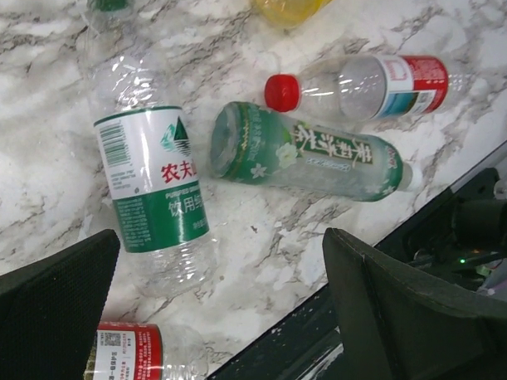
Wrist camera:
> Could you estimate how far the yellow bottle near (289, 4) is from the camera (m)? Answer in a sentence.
From the lens, the yellow bottle near (289, 4) is about 0.308 m away.
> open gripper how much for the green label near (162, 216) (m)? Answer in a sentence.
The breadth of the green label near (162, 216) is about 0.036 m.
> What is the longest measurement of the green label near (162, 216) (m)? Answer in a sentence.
From one end to the other, the green label near (162, 216) is roughly 0.057 m.
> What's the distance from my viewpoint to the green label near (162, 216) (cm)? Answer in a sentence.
Seen from the camera, the green label near (162, 216) lies at a depth of 23.5 cm.
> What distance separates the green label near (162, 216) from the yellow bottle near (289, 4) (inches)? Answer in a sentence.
The Euclidean distance from the green label near (162, 216) to the yellow bottle near (289, 4) measures 8.4 in.
